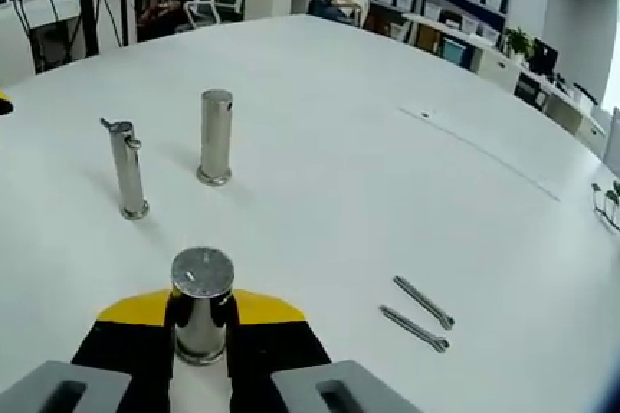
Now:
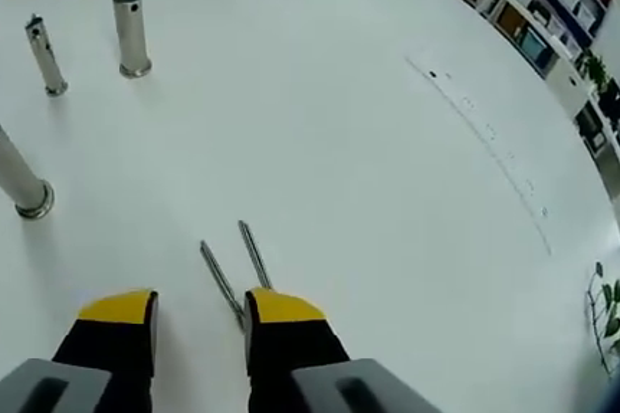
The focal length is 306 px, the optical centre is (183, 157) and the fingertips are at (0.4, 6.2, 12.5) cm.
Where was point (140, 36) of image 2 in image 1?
[226, 138]
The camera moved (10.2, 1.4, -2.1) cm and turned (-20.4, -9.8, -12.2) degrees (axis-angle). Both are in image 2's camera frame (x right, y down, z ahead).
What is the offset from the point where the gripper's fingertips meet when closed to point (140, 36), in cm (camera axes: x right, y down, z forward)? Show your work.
Same point in image 1: (226, 138)
Lens distortion: small
Corrected for the turn = (226, 138) rotated by (20.4, 9.8, 12.2) degrees = (304, 36)
Shift in x = 304 − 140 = 164 px
Pixels from centre = 304 − 183 = 121 px
Depth = (focal length × move right − pixels from centre × move ahead) ÷ shift = (306 × 10.2 − 121 × (-2.1)) ÷ 164 = (3121.2 − (-254.1)) ÷ 164 = 3375.3 ÷ 164 = 20.6 cm
Right of the camera ≈ -3.1 cm
Down from the camera ≈ -8.7 cm
Offset = (right, down, depth) − fingertips = (-3.1, -8.7, 20.6) − (0.4, 6.2, 12.5) = (-3.5, -14.9, 8.1) cm
Is that point where the fingertips would close? no
